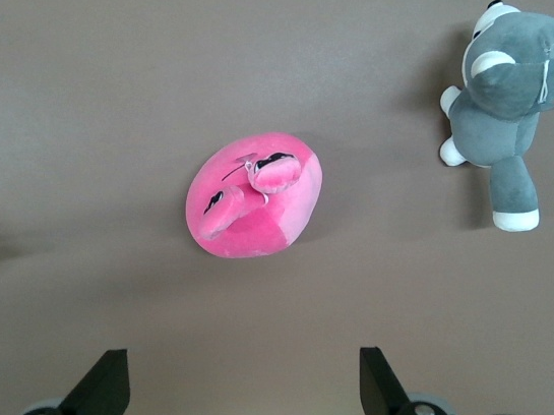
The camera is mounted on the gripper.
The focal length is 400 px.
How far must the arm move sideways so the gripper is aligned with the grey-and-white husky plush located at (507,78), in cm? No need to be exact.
right: 26

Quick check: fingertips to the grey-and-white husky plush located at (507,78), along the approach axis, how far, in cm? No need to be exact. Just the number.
26

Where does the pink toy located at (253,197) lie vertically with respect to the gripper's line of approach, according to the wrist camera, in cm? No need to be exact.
up: 4

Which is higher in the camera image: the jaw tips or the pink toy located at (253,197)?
the pink toy located at (253,197)

